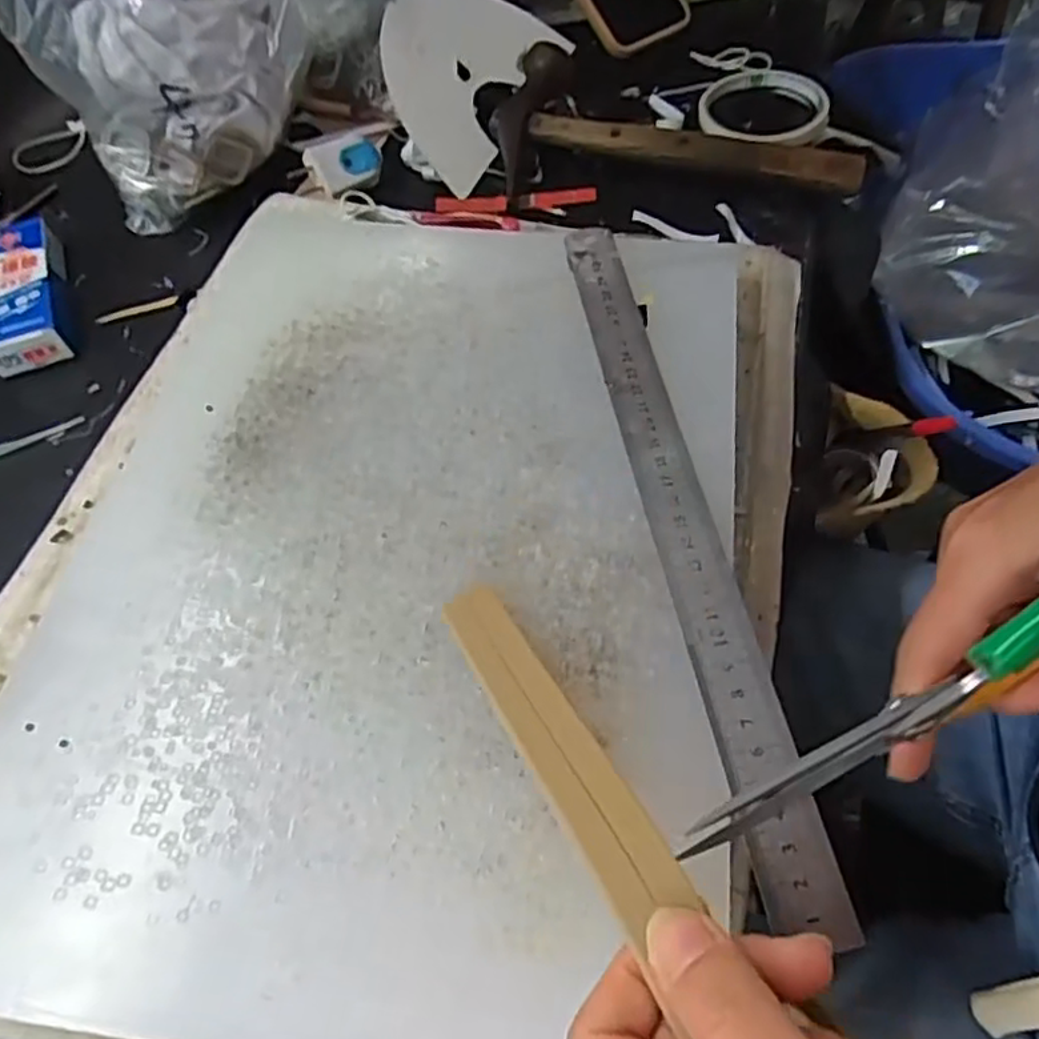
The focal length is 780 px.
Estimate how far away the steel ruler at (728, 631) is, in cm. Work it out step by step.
Edge pixels: (609, 234), (820, 933)
Actual span ≈ 29.6 cm
Span in pixels = √((820 - 609)² + (933 - 234)²) = 730 px
Depth = focal length × actual span / span in pixels = 780 × 29.6 / 730 = 31.6 cm
